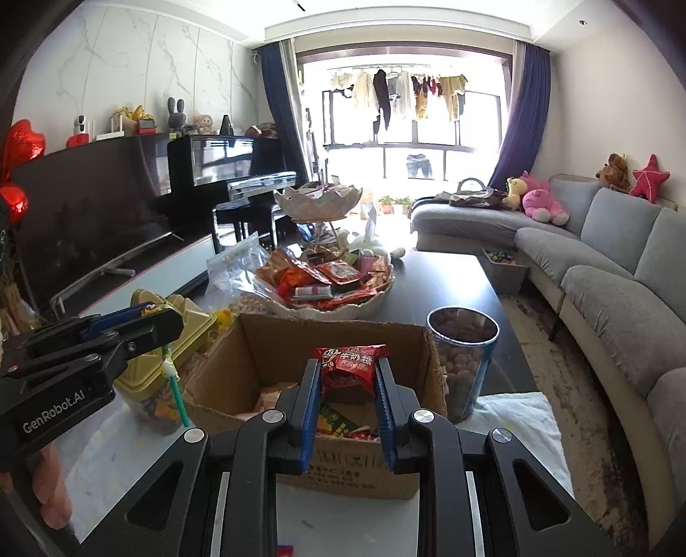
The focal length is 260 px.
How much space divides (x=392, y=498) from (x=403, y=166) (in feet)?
13.814

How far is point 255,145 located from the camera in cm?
210.6

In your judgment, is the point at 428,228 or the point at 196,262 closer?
the point at 196,262

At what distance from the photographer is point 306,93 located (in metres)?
2.371

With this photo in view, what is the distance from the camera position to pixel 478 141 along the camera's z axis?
9.167 feet

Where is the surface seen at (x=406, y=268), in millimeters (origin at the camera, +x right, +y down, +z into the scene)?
(189, -84, 825)

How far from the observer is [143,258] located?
3.922 ft

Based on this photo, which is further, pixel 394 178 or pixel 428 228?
pixel 394 178

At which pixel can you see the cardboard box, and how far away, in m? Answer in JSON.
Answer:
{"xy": [265, 346], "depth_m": 0.328}

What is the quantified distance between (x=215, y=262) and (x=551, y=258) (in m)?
1.389

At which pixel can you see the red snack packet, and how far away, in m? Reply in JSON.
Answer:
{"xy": [349, 369], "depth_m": 0.105}

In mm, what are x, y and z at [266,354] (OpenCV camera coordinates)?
(-107, 78, 334)

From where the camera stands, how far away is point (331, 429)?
0.306m

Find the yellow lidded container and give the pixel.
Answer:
(185, 312)

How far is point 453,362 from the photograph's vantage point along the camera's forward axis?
28.7 cm

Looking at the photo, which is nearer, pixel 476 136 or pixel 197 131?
pixel 197 131

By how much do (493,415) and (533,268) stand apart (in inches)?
51.86

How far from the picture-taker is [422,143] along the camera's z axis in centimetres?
342.2

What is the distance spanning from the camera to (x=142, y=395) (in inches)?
9.85

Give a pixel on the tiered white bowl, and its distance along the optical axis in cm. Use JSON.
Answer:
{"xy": [377, 300], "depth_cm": 44.7}

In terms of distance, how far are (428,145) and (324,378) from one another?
420.4 cm

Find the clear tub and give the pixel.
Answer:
[461, 363]
